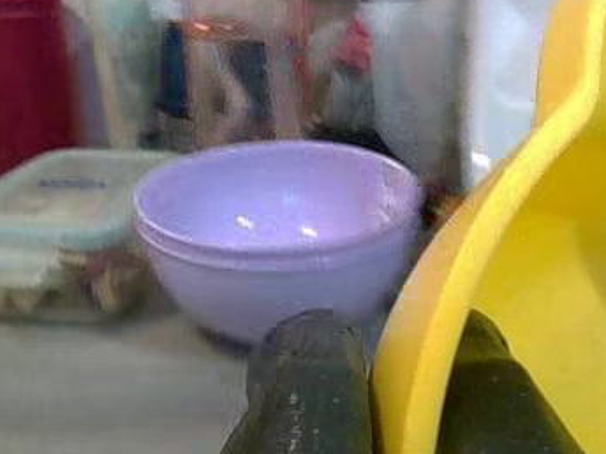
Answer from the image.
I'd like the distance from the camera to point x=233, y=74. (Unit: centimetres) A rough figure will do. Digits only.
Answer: 44
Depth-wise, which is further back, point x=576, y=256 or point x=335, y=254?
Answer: point x=335, y=254
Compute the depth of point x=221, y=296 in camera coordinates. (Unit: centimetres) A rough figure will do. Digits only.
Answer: 33
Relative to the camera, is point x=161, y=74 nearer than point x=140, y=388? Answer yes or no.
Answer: no
